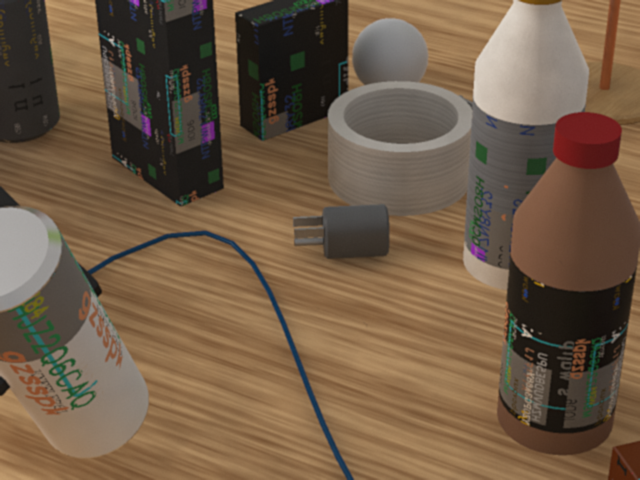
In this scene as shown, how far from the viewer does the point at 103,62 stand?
35.30 inches

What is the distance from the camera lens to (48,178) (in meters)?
0.92

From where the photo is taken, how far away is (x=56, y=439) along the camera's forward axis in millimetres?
619

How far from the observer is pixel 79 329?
56.4 centimetres

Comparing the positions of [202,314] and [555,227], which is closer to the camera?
[555,227]

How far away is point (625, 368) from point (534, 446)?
8.8cm

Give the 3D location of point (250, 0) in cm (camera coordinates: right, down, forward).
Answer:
(-6.0, -20.6, 115.9)

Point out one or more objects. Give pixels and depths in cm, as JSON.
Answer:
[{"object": "ball", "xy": [390, 53], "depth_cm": 97.6}, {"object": "box", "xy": [290, 63], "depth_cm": 94.0}]

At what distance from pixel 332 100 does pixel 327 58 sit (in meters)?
0.04

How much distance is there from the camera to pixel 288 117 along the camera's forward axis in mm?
963

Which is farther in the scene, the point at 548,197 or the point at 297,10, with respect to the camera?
the point at 297,10

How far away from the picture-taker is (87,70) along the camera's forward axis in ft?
3.45

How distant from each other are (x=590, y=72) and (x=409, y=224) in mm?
245

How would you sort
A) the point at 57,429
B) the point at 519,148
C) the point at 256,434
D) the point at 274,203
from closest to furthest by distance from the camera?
the point at 57,429 → the point at 256,434 → the point at 519,148 → the point at 274,203

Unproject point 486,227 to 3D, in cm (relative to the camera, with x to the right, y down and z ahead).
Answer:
(9.8, -0.7, 79.2)

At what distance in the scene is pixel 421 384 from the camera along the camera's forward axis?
0.74 m

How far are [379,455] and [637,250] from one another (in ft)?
0.55

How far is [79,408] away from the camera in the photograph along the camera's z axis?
1.950ft
